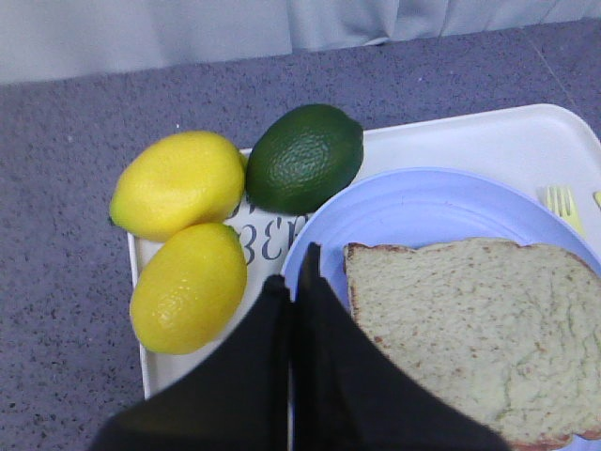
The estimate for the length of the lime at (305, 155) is 8.6cm.
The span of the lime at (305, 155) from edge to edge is 6.1cm.
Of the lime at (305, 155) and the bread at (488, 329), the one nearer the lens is the bread.
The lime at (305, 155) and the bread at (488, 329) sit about 14.2cm from each other.
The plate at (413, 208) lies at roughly 33.3cm from the camera.
